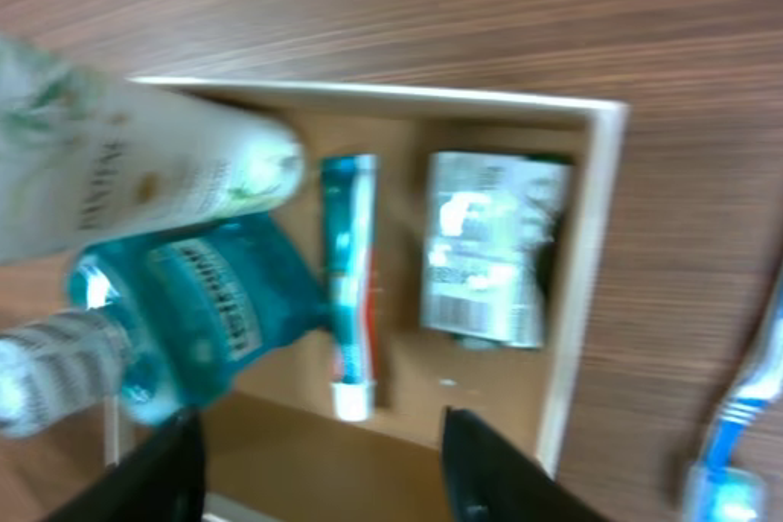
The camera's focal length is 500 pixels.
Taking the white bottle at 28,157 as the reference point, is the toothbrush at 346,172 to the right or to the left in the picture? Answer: right
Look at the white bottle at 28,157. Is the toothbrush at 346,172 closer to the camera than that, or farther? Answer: farther
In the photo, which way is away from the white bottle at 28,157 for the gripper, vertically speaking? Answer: down
